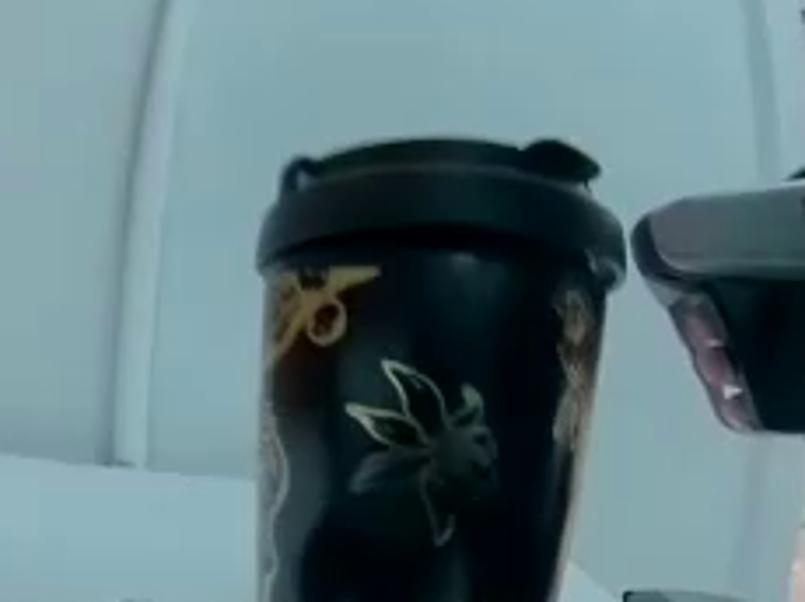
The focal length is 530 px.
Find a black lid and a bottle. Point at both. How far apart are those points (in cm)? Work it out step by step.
Black lid: at (435, 190), depth ≈ 8.7 cm
Bottle: at (428, 516), depth ≈ 9.2 cm
Difference in the image plane ≈ 5.7 cm
Depth difference = 9.2 - 8.7 = 0.5 cm
Total distance = √(difference in the image plane² + depth difference²) = √(5.7² + 0.5²) = 5.7 cm
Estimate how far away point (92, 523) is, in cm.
38.6
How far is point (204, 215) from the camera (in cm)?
61.5
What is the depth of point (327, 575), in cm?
9.6
